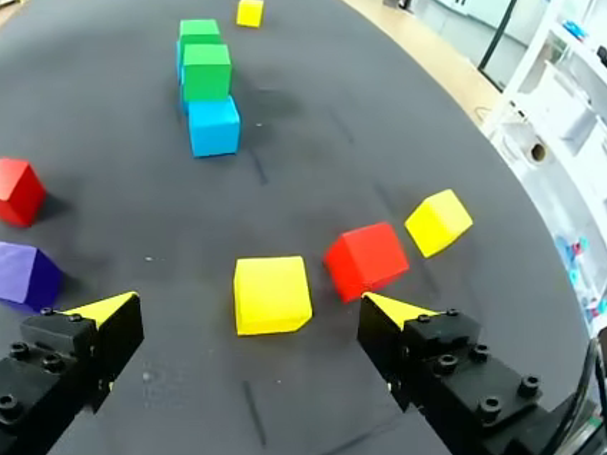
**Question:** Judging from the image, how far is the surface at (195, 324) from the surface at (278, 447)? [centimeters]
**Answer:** 7.7

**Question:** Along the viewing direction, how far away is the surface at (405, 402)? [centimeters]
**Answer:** 7.6

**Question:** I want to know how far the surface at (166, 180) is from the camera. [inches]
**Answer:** 7.0

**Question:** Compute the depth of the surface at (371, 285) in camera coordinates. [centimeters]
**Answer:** 14.9

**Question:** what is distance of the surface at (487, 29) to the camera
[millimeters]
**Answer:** 2817

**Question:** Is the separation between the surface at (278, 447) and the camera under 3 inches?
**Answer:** No.

